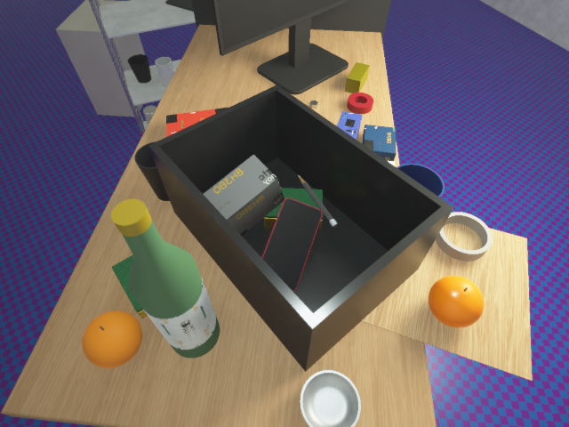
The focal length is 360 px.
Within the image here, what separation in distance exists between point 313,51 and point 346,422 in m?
0.947

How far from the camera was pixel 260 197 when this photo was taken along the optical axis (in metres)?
0.587

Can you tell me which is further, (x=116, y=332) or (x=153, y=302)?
(x=116, y=332)

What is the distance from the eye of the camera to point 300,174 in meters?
0.753

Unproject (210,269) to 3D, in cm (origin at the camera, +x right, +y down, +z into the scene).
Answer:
(-12.8, 9.7, 62.6)

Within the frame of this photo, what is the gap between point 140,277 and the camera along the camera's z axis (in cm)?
37.3

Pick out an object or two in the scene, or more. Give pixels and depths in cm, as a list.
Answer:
- phone [292,240]: 60.9 cm
- box [380,140]: 79.1 cm
- monitor [271,19]: 83.6 cm

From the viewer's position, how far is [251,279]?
0.492 metres

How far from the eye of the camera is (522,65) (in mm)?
2336

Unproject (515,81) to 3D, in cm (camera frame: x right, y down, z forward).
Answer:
(141.5, -81.0, 222.4)

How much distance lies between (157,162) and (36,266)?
1.193 meters

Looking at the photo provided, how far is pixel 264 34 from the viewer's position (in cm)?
84.8

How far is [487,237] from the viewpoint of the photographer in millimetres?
636

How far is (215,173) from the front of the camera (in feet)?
2.268

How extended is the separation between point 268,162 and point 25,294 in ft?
3.862

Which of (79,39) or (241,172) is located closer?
(241,172)

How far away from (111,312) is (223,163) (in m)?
0.321

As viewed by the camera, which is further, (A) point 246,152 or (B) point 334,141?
(A) point 246,152
